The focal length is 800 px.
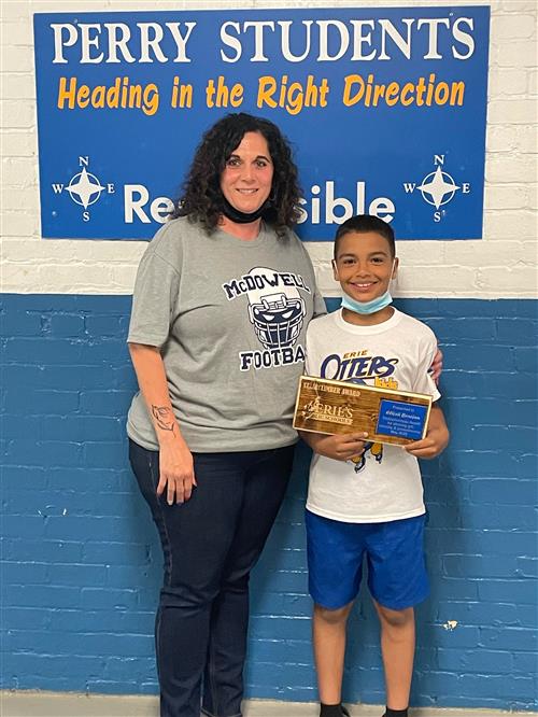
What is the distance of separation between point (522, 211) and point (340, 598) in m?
1.24

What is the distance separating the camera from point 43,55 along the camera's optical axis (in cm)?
240

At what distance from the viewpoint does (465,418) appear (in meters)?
2.45

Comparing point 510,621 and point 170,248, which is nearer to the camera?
point 170,248

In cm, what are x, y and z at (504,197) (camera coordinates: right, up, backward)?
(69, 47, -237)

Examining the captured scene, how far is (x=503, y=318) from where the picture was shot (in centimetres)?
240

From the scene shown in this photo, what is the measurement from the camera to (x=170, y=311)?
2.06 m

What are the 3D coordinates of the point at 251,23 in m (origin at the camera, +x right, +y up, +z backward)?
(-0.05, 0.97, -2.34)

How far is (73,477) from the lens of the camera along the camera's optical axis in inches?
101

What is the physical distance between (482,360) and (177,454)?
985 mm

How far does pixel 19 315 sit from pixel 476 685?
73.1 inches

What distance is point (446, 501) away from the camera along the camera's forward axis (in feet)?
8.19

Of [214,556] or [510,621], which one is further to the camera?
[510,621]

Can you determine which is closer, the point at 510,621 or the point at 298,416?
the point at 298,416

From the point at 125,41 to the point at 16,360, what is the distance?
1020 millimetres

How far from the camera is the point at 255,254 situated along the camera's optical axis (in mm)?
2143

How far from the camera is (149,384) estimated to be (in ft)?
6.73

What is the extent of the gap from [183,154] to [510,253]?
40.0 inches

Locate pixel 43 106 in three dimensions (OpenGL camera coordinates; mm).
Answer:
(-678, 759, -2418)

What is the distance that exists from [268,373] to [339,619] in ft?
2.53

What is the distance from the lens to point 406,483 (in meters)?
2.16
